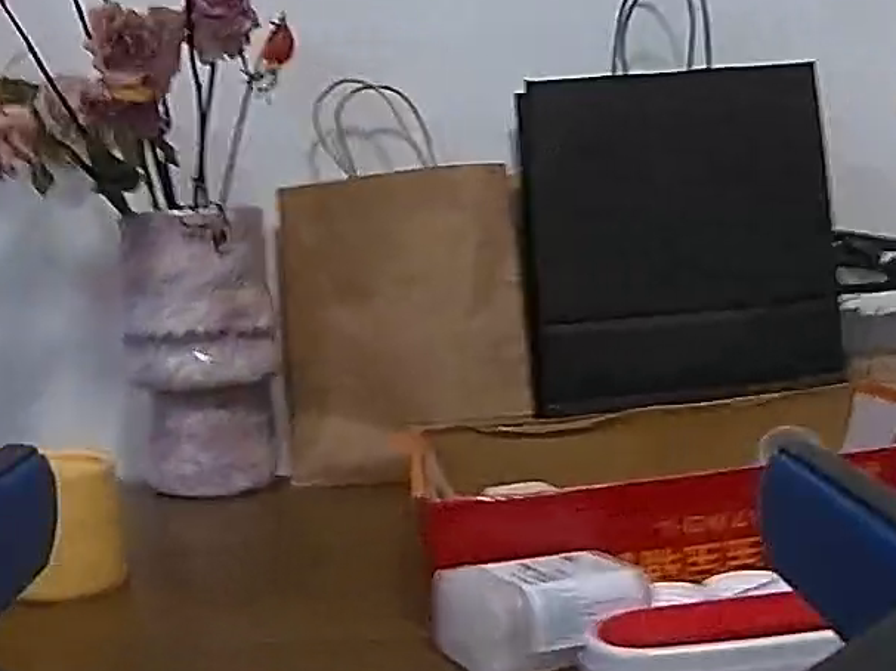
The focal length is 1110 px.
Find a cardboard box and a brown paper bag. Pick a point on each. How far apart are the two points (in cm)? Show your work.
Cardboard box: pixel (658, 491), depth ≈ 52.5 cm
Brown paper bag: pixel (396, 271), depth ≈ 93.7 cm
Gap in the image plane ≈ 15.6 cm
Depth gap = 93.7 - 52.5 = 41.2 cm
Total distance = sqrt(gap in the image plane^2 + depth gap^2) = sqrt(15.6^2 + 41.2^2) = 44.1 cm
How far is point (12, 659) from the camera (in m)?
0.498
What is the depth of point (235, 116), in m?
1.006
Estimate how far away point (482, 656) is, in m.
0.445
